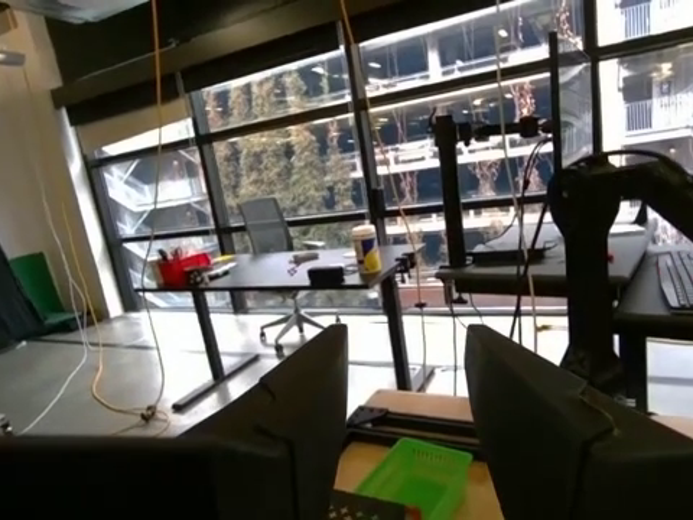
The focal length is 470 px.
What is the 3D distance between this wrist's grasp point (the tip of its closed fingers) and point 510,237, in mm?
1264

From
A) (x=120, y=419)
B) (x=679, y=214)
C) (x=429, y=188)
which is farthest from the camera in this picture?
(x=429, y=188)

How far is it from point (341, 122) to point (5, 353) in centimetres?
383.1

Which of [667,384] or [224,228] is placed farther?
[224,228]

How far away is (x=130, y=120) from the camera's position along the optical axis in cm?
425.0

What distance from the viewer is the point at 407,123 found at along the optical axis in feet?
10.772

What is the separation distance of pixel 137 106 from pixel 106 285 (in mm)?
1824

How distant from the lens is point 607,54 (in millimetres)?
2648

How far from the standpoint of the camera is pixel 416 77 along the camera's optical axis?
10.414 feet

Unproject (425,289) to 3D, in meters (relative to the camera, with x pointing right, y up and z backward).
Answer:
(0.566, -0.213, -3.338)

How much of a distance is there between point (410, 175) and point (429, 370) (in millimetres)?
1422

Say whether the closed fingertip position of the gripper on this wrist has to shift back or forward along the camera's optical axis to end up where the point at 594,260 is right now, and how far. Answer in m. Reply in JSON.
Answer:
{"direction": "forward", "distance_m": 0.448}

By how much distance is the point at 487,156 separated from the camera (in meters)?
3.139

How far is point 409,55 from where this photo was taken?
3.154m

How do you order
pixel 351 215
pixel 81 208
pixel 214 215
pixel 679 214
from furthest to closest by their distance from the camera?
1. pixel 81 208
2. pixel 214 215
3. pixel 351 215
4. pixel 679 214

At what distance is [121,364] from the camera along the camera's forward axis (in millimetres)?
3672

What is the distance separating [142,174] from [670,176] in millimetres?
4627

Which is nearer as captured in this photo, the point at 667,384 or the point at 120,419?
the point at 667,384

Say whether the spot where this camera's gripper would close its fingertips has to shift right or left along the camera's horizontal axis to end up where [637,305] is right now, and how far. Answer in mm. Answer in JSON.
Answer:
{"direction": "right", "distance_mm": 613}

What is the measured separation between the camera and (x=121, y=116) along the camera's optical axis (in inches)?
168.20

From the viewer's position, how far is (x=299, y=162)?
12.225 feet

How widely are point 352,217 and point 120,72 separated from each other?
2358 mm

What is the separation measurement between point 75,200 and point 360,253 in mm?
3611

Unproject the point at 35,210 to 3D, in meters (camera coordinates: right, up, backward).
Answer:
(-3.018, 0.483, -4.609)

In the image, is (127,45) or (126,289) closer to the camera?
(127,45)

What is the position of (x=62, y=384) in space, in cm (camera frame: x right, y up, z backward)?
(-208.0, -91.7, -346.3)

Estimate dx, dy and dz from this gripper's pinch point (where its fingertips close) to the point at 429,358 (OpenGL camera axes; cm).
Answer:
(49.3, -58.2, -271.2)
